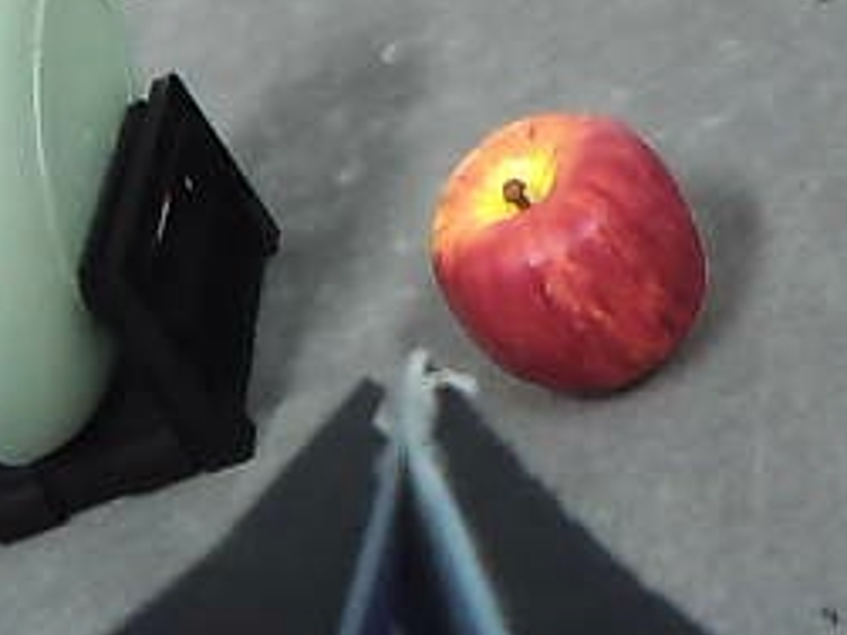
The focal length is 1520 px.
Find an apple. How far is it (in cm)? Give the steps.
Location: (571, 271)
Edges: (471, 152), (669, 351)
Size in pixels = √((669 − 471)² + (351 − 152)²) = 281 px
True size ≈ 7.6 cm
Distance = focal length × true size / size in pixels = 1520 × 7.6 / 281 = 41.1 cm
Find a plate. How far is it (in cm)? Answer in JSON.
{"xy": [8, 62], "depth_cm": 40.6}
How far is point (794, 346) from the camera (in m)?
0.403
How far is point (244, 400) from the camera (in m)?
0.491
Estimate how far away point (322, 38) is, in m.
0.681
